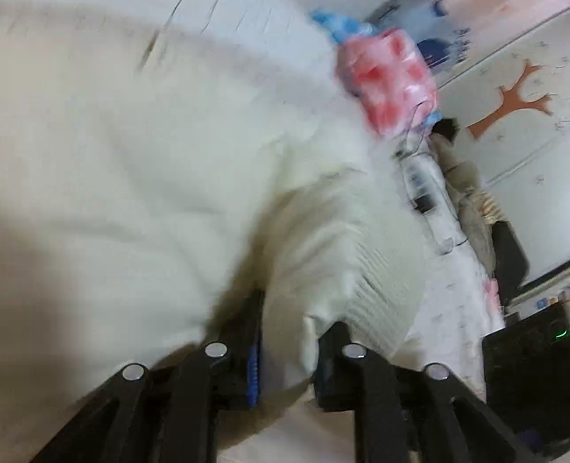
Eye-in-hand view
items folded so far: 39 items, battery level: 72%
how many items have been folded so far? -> 39 items have been folded so far.
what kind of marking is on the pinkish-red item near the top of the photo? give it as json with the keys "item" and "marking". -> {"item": "pinkish-red item", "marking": "pale blotches"}
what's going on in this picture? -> a dark gripper is up close to a bunched-up, pale cream cloth on a light surface, with some blurry colorful items in the background.
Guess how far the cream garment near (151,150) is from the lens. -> 0.152m.
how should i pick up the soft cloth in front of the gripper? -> pinch a fold and lift gently
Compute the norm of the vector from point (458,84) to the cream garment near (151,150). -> Just about 1.587m.
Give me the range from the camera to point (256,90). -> That's 0.266m.
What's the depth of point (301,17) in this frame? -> It's 0.443m away.
